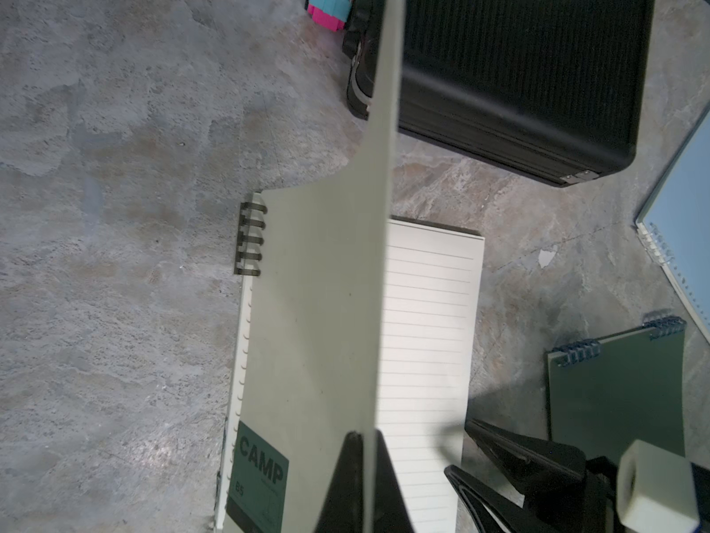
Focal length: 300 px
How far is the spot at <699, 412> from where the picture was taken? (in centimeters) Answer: It's 32.6 centimeters away.
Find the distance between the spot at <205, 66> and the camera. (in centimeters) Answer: About 19.7 centimeters.
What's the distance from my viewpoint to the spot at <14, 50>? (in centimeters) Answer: The spot at <14, 50> sits about 17.3 centimeters away.
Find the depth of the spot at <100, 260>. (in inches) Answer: Estimated at 7.1 inches.
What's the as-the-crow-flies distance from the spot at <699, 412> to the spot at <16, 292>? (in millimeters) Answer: It comes to 619 millimeters.
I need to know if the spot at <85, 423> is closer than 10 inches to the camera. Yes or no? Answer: yes
